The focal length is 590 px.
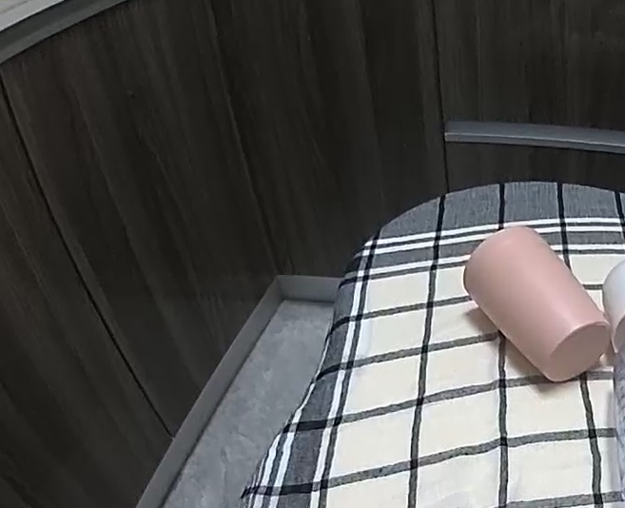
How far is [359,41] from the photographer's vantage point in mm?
895

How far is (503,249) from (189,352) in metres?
0.713

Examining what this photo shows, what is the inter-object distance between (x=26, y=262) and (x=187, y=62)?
0.432 m

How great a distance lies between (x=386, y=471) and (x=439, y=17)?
0.693 m

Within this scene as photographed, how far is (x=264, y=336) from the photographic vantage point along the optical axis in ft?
4.118

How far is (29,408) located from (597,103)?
89.8 centimetres

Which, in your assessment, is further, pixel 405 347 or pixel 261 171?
pixel 261 171

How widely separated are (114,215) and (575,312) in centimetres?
66.3

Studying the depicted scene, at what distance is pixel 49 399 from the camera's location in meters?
0.708

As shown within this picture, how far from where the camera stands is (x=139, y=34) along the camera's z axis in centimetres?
81.5

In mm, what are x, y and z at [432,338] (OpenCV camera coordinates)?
(94, 66, 449)

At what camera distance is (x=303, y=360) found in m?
1.178

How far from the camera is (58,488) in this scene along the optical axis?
70.5cm

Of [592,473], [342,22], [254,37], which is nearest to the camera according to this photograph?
[592,473]

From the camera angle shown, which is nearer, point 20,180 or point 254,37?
point 20,180

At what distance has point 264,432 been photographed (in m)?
1.048

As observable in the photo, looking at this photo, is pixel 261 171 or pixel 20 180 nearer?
pixel 20 180

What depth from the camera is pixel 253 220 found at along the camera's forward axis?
1.169 m

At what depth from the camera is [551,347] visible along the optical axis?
1.164 feet

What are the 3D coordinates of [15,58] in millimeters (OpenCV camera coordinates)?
(-372, -244, 618)

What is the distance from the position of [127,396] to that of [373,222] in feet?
1.768

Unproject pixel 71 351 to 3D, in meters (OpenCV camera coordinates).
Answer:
(-0.336, 0.116, 0.748)

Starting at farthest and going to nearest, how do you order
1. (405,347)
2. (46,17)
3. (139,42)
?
(139,42), (46,17), (405,347)
